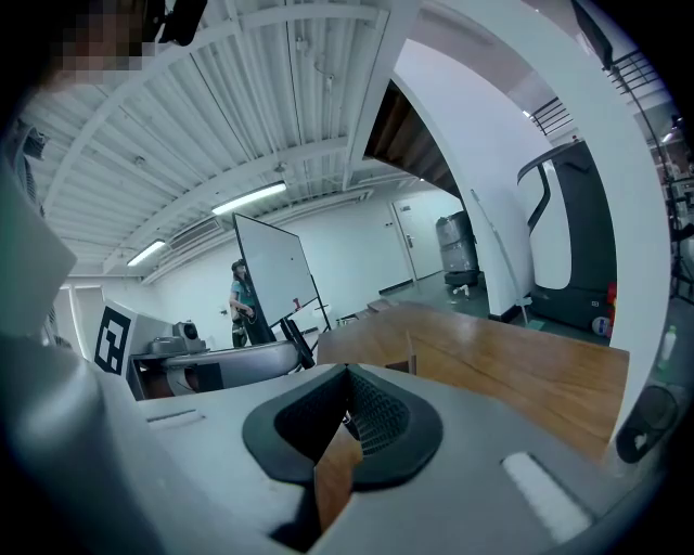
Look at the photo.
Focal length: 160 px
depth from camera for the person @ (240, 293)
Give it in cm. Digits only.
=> 188
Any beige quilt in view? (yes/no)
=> No.
